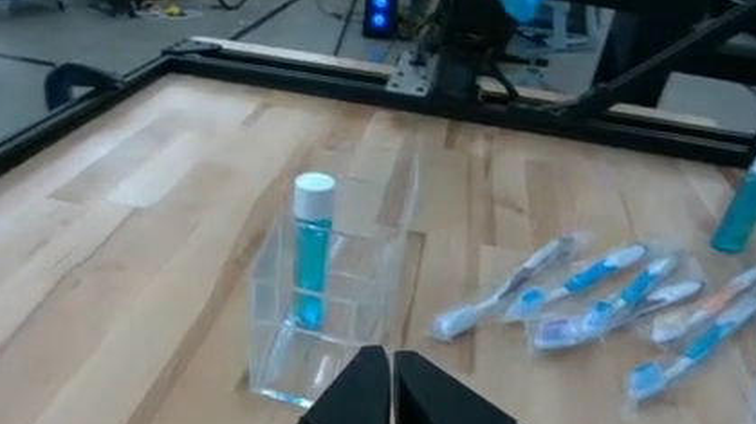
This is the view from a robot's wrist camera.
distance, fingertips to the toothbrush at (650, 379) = 0.284 m
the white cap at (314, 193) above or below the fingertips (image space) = above
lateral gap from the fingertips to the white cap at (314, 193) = 0.023 m left
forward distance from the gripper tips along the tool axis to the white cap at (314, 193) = 0.209 m
